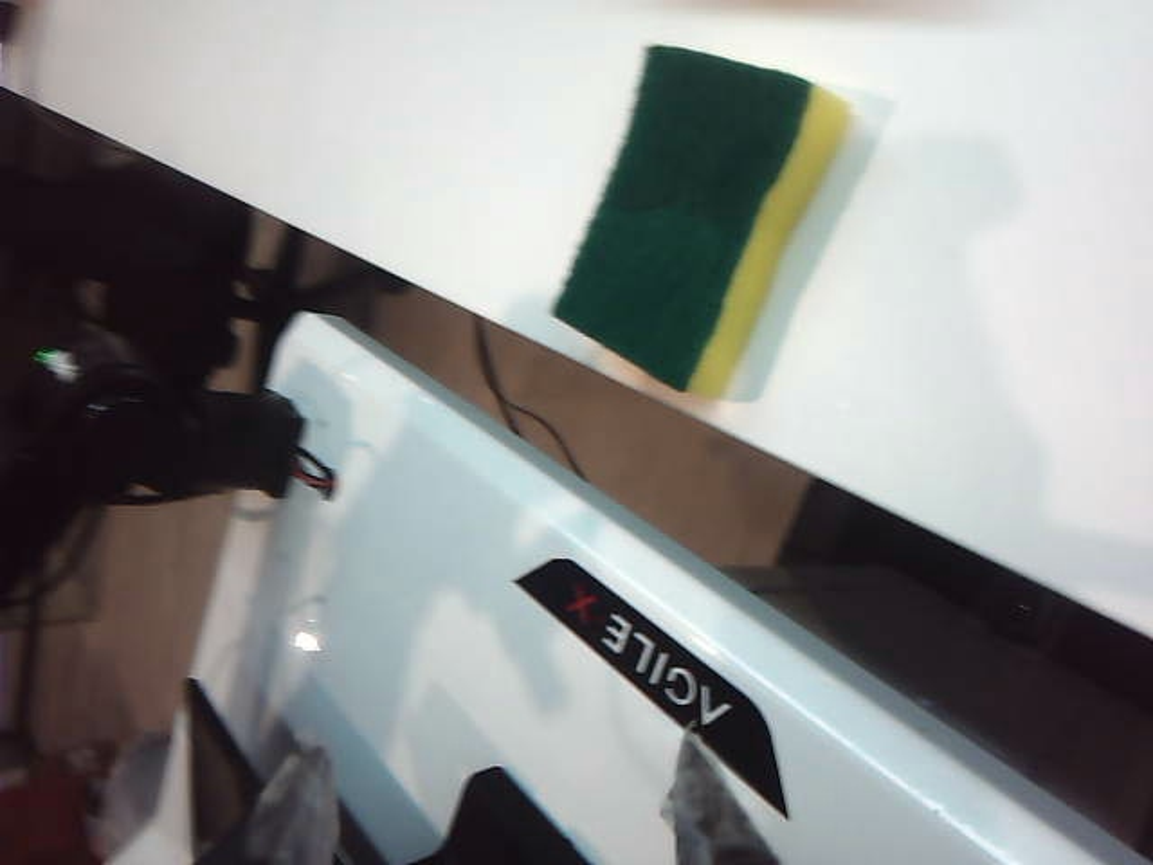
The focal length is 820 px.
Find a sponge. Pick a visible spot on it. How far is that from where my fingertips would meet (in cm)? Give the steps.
Where the fingertips would meet: at (510, 749), depth ≈ 9.6 cm
Sponge: at (712, 217), depth ≈ 26.7 cm
Ahead = object depth − fingertip depth = 26.7 − 9.6 = 17.1 cm
Right of the fingertips ≈ 5.0 cm
Down from the fingertips ≈ -10.7 cm
Straight-line distance = √(ahead² + right² + down²) = √(17.1² + 5.0² + (-10.7)²) = 20.8 cm
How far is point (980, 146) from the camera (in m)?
0.234
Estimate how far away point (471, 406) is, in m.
0.439
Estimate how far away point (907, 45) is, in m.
0.250
